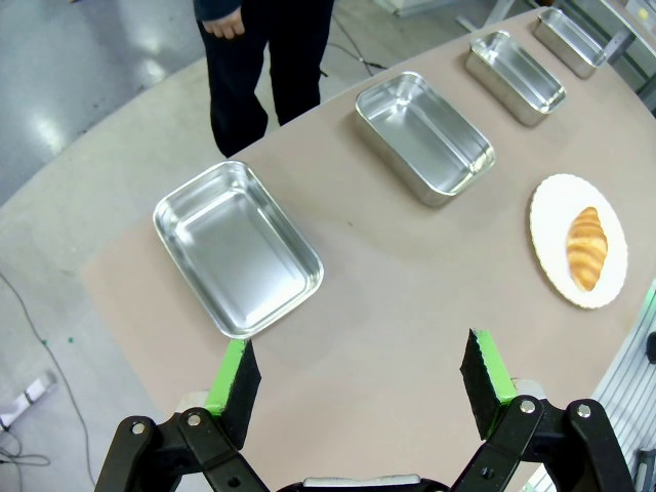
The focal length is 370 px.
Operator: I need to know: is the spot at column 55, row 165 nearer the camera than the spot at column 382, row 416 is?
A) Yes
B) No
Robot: B
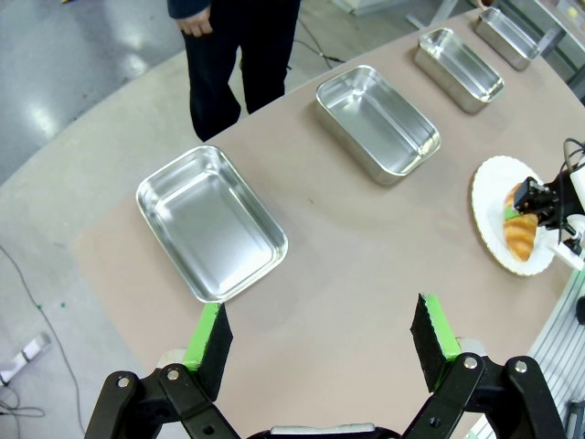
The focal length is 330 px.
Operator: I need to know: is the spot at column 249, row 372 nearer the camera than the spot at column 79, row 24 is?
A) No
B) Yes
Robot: B
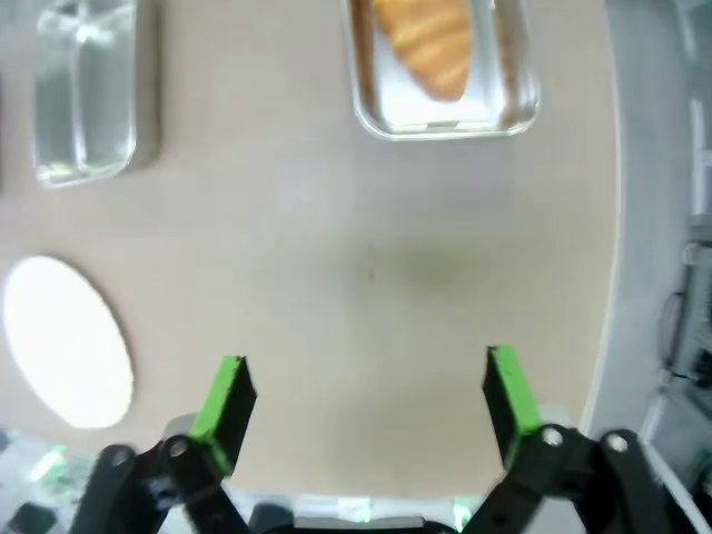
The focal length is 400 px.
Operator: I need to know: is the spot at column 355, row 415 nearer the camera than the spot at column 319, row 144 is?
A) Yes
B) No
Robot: B
